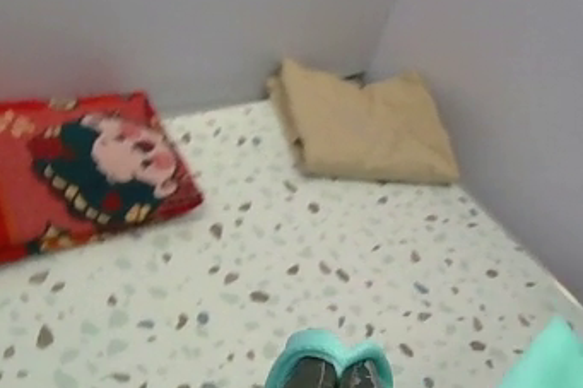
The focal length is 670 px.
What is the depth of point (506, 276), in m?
0.910
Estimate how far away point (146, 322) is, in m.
0.657
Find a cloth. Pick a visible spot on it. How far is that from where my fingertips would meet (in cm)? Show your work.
Where the fingertips would meet: at (340, 363), depth ≈ 14.8 cm
Cloth: at (349, 132), depth ≈ 94.6 cm
Forward = object depth − fingertip depth = 94.6 − 14.8 = 79.8 cm
Right of the fingertips ≈ -3.1 cm
Down from the fingertips ≈ -19.6 cm
Straight-line distance = √(forward² + right² + down²) = √(79.8² + (-3.1)² + (-19.6)²) = 82.2 cm
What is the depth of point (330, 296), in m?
0.769
